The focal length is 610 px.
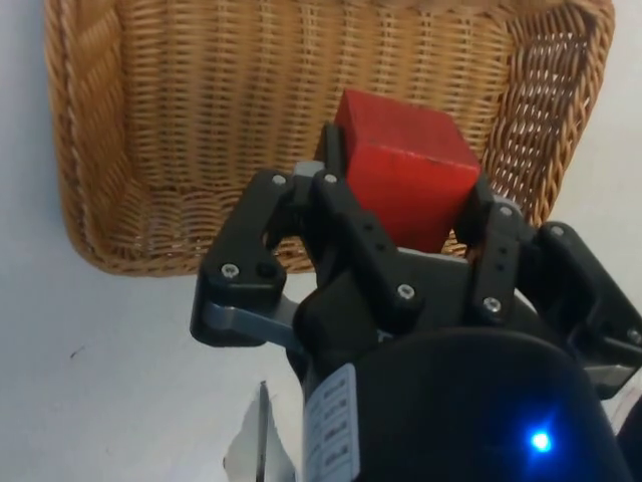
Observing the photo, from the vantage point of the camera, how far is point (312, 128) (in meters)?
0.39

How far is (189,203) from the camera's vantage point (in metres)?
0.39

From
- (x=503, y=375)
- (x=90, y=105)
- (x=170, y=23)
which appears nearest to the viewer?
(x=503, y=375)

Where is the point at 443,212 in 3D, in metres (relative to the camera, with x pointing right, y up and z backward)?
(0.041, 0.014, -0.210)

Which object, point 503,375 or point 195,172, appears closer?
point 503,375

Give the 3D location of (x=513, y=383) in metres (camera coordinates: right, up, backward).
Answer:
(0.035, -0.024, -0.113)

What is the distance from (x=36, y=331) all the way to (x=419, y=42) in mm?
338

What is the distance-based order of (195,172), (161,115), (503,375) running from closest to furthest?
(503,375)
(161,115)
(195,172)

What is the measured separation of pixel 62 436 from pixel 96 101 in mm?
333

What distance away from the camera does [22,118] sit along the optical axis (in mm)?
358

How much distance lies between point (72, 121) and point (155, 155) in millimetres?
78

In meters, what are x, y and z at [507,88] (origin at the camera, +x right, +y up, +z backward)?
(0.120, 0.106, -0.401)

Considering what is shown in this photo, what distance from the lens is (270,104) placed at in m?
0.37

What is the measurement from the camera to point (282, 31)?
0.35m

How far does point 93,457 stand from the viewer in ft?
1.81

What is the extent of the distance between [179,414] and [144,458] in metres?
0.07

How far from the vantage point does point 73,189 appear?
323 millimetres

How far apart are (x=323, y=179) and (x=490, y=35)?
248 mm

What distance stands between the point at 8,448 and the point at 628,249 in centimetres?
55.4

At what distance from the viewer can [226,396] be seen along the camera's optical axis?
54.0cm

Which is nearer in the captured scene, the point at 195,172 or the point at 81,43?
the point at 81,43

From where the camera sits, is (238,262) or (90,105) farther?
(90,105)

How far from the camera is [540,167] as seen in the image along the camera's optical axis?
39.4 centimetres
